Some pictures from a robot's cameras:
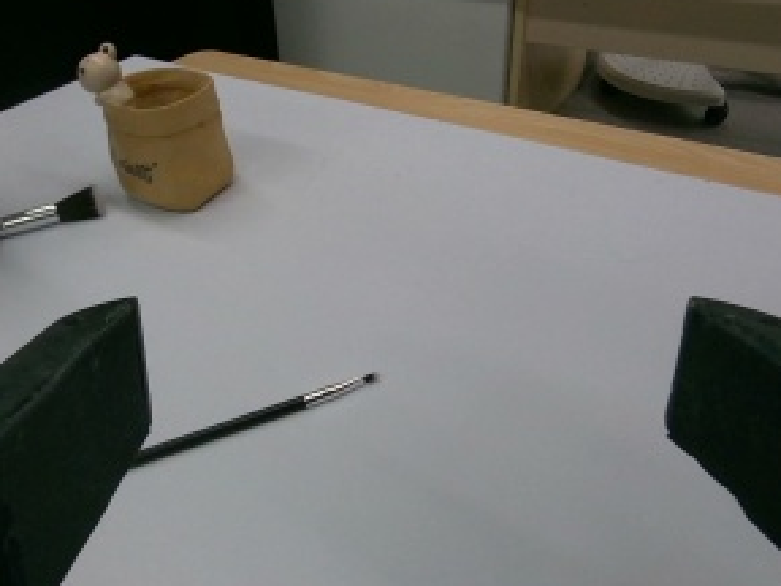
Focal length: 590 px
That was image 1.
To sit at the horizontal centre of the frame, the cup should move right.
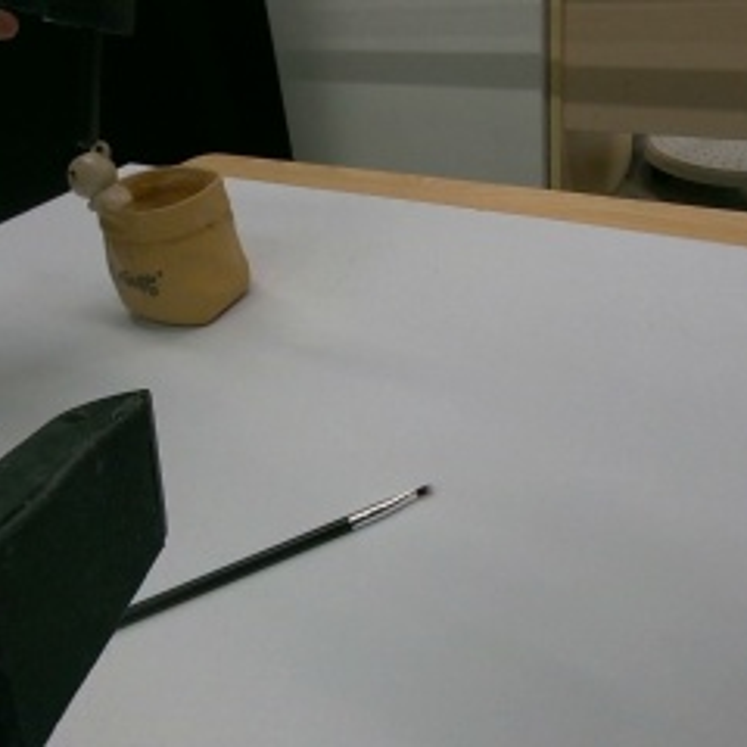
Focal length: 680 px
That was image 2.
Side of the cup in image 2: left.
